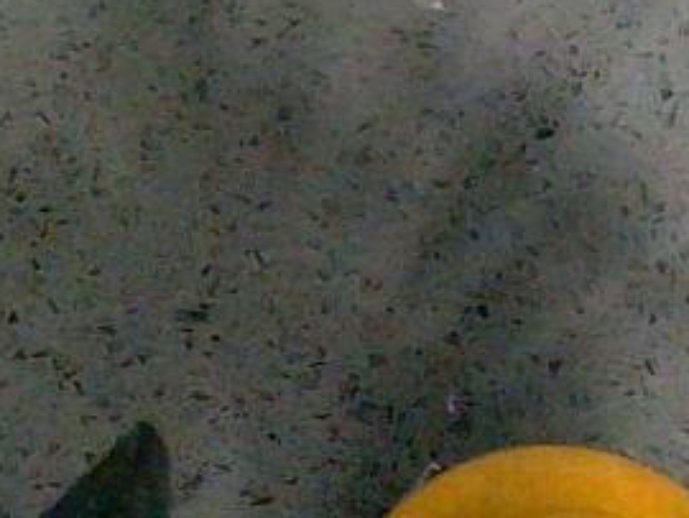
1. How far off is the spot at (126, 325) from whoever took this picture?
15 cm
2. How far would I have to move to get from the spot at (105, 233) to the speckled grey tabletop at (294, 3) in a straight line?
5 cm
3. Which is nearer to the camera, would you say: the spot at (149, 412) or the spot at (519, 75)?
The spot at (149, 412)
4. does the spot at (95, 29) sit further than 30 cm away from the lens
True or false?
False
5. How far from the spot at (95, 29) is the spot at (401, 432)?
9 cm
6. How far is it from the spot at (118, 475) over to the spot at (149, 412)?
6 cm
